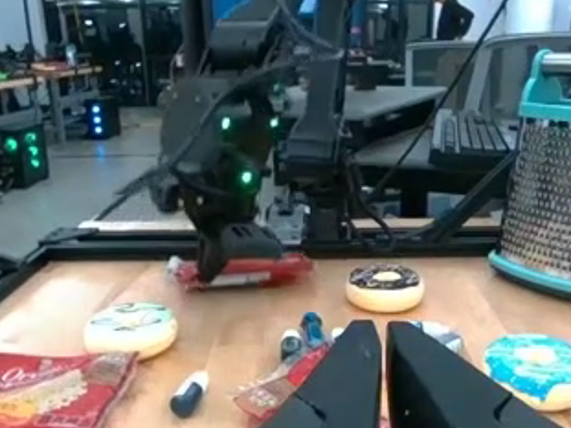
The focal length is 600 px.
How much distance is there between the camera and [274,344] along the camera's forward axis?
1.814 ft

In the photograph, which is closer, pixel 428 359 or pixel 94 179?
pixel 428 359

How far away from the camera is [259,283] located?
2.278 feet

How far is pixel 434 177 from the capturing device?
98.9 cm

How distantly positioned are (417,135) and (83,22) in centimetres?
514.9

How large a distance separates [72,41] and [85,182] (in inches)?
68.36

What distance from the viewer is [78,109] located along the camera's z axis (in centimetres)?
581.6

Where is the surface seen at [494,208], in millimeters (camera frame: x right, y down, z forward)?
(296, -8, 823)

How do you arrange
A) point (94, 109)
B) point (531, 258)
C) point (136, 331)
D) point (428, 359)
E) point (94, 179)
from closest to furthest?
point (428, 359) < point (136, 331) < point (531, 258) < point (94, 179) < point (94, 109)

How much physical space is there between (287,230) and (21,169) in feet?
13.937

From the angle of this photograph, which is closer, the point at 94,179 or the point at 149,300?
the point at 149,300

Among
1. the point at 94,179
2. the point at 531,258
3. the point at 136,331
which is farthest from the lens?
the point at 94,179

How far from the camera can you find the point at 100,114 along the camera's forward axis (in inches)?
228.11

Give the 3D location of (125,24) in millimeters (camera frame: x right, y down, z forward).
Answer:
(-1466, -1743, 5658)

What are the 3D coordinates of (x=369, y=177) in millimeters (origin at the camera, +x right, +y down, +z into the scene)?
(151, -65, 1054)

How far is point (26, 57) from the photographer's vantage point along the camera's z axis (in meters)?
5.254

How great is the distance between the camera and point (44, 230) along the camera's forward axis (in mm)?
3599

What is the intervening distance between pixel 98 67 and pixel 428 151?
5.168 metres

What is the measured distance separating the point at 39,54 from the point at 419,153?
17.076 ft

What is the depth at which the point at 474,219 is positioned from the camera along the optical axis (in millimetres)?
835

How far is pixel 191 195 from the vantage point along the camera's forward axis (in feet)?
1.923

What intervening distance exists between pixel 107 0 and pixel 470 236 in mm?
5513
